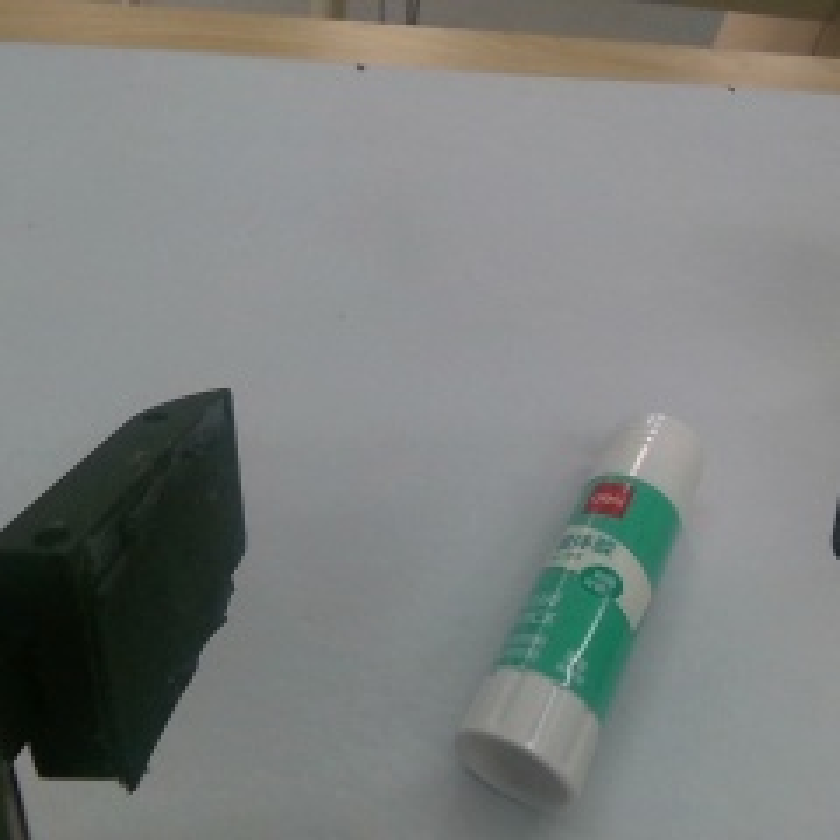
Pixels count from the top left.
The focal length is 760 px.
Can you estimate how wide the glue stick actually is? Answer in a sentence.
The breadth of the glue stick is about 2.1 centimeters.
